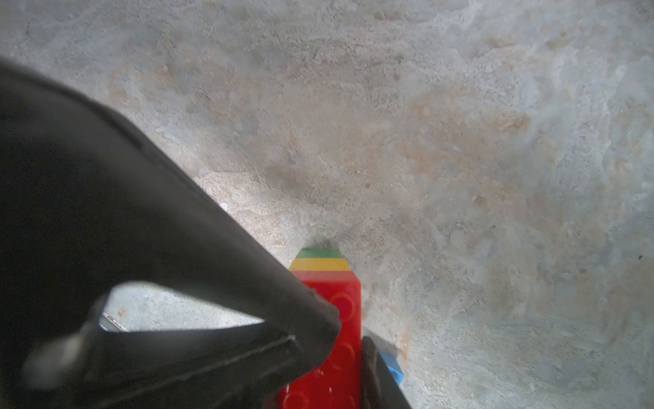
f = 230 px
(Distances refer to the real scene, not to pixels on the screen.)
range the point at [297, 85] to the point at [452, 386]: 25.6 cm
lens-to-point at [488, 109] distance: 18.0 cm
the point at [553, 166] camera range: 17.9 cm
the point at [553, 166] to the point at [306, 239] dist: 20.1 cm
the point at [436, 91] range from camera: 18.2 cm
